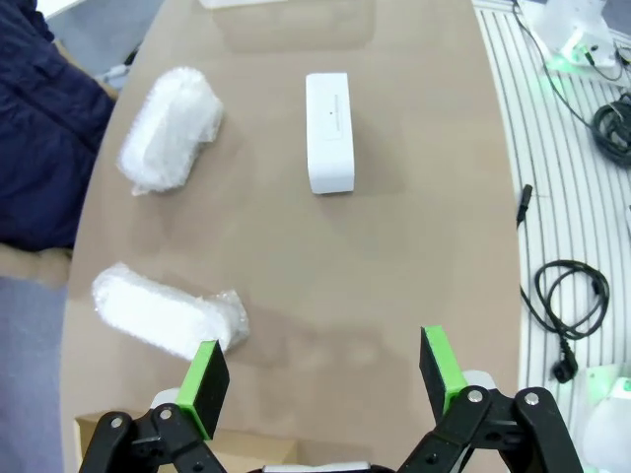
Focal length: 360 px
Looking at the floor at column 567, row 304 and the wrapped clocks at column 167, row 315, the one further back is the floor.
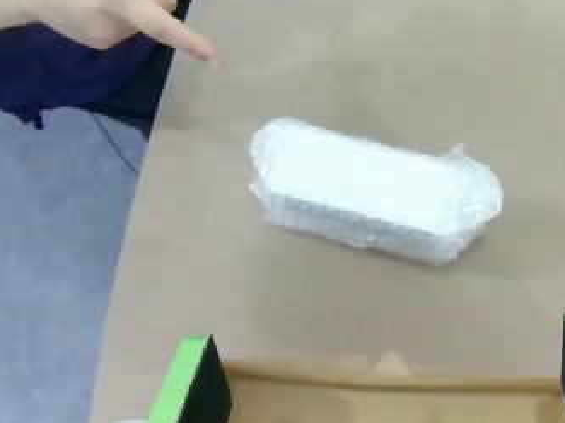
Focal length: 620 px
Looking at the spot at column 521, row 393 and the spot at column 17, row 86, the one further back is the spot at column 17, row 86.
